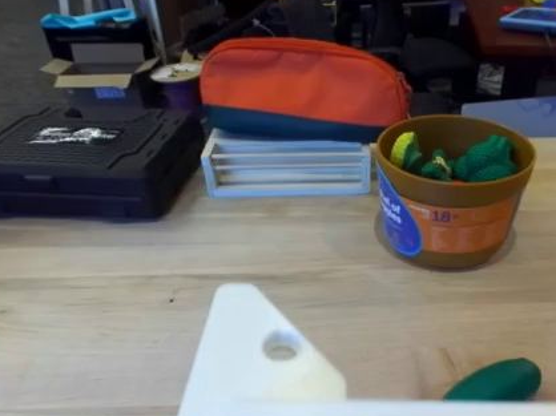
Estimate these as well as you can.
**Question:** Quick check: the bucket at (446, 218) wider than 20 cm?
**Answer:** No.

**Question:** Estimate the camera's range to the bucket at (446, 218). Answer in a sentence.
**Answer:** The bucket at (446, 218) sits 40.4 cm from the camera.

